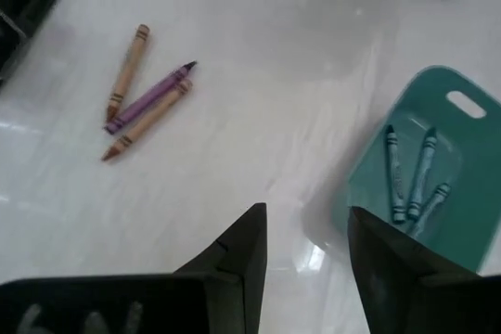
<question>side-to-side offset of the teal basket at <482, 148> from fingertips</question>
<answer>Right 6.5 inches.</answer>
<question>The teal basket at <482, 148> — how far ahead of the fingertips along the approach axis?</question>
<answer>6.1 inches.</answer>
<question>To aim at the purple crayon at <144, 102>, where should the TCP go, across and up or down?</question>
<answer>Left 4.8 inches, up 0.9 inches.</answer>
